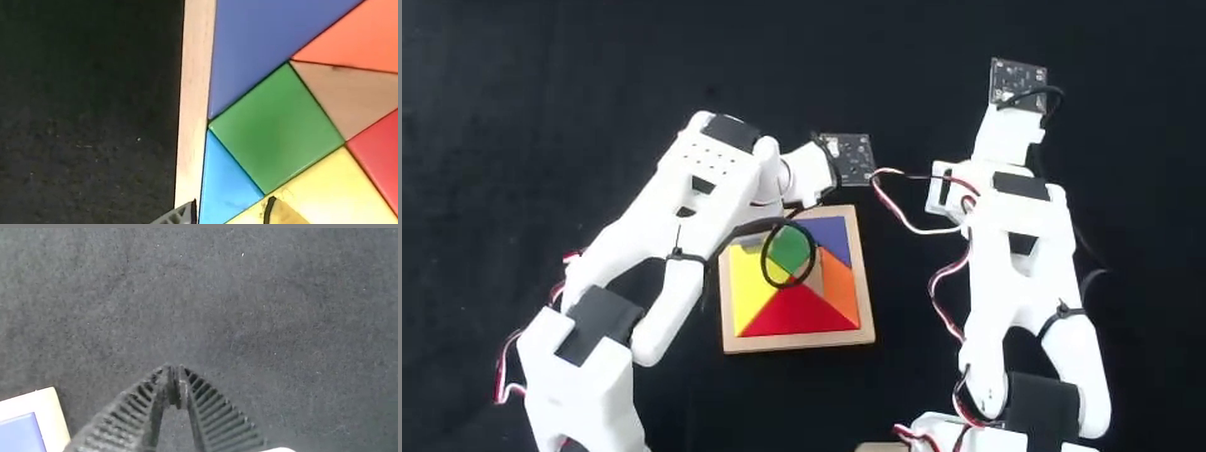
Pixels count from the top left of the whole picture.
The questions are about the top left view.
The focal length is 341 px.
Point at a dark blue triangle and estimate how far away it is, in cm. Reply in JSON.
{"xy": [274, 30], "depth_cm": 11.3}
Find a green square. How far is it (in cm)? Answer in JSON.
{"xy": [276, 128], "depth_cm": 12.5}
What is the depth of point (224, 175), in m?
0.135
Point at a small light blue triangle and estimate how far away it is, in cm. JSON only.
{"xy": [222, 183], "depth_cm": 13.6}
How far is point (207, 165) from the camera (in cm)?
13.5
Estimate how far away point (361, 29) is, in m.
0.110
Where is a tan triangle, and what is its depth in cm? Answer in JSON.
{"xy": [358, 98], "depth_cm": 11.8}
